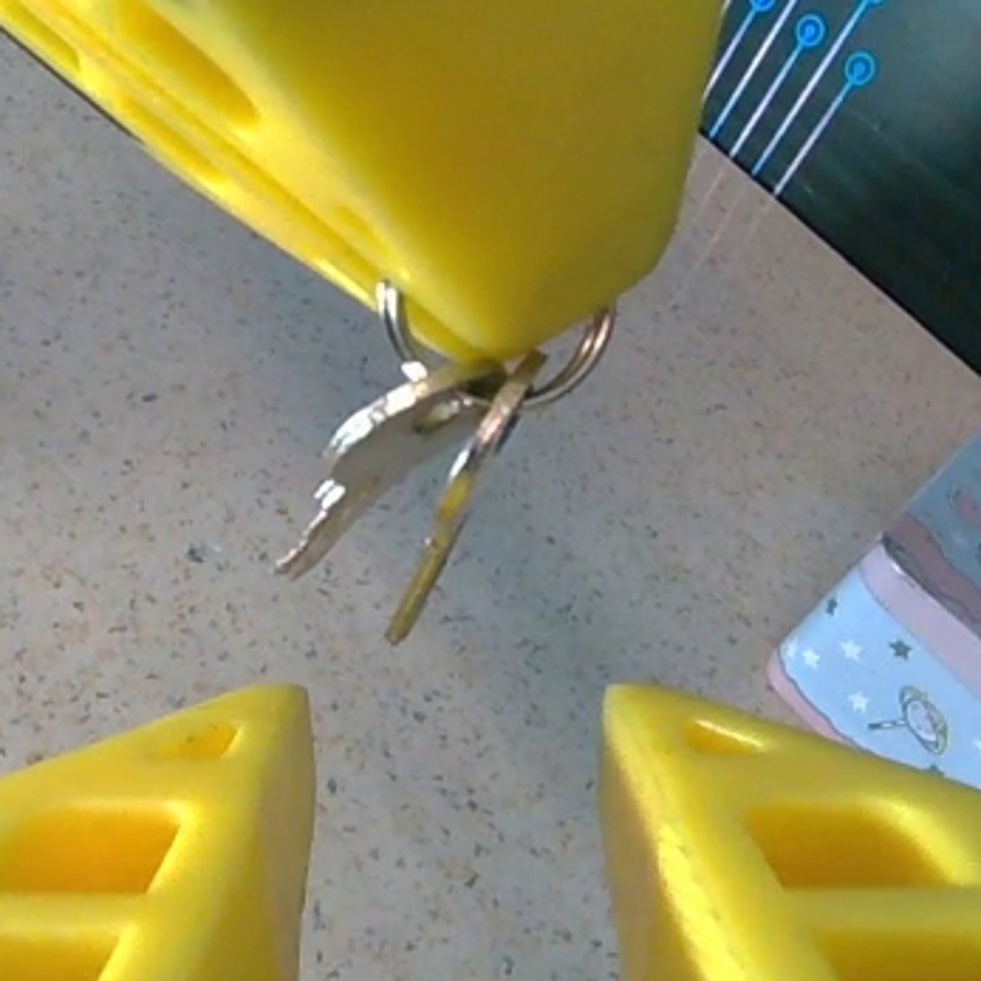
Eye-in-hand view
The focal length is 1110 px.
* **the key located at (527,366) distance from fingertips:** 0.038 meters
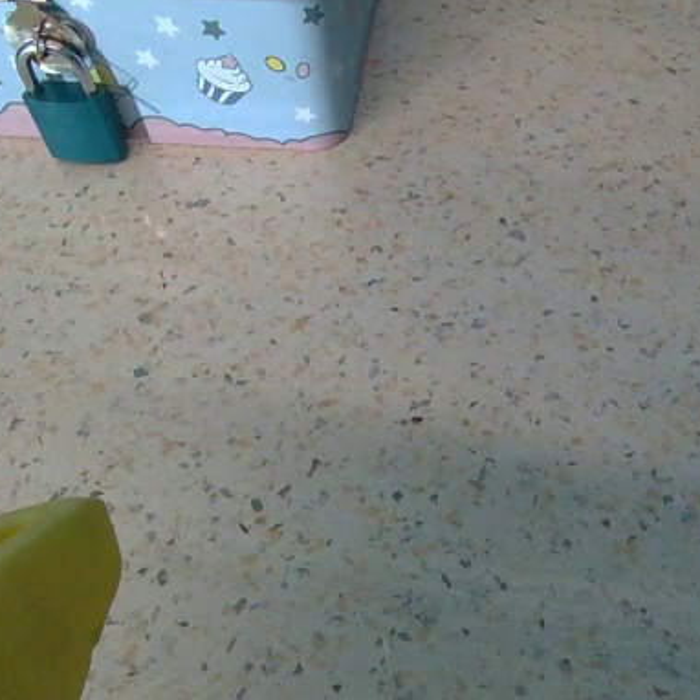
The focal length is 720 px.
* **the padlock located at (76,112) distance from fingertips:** 0.193 meters
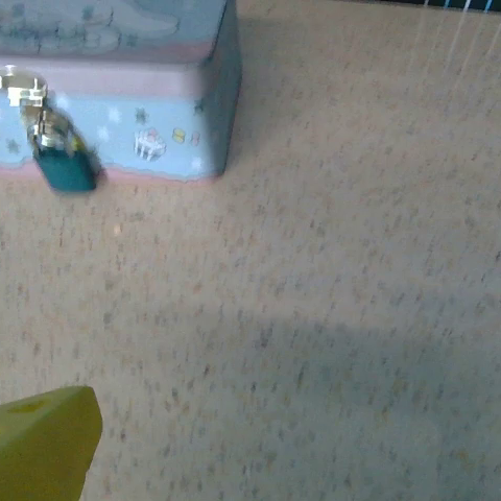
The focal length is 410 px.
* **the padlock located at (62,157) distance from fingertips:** 0.193 meters
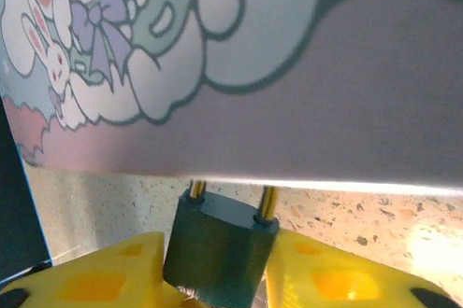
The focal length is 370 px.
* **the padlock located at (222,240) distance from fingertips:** 0.017 meters
